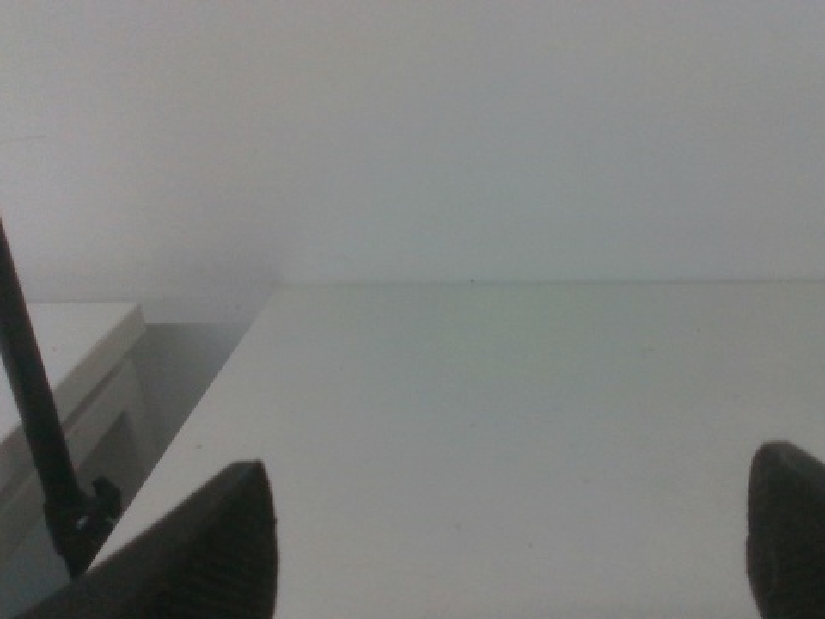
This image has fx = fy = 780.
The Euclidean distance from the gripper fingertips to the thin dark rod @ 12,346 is 0.436m.
